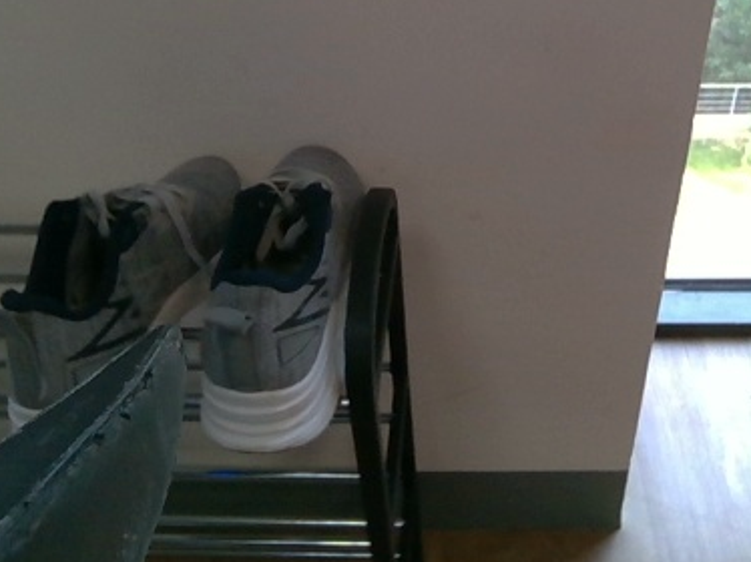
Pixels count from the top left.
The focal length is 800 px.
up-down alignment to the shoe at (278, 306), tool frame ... down: 0.216 meters
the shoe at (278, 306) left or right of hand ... left
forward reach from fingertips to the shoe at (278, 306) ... 0.272 meters
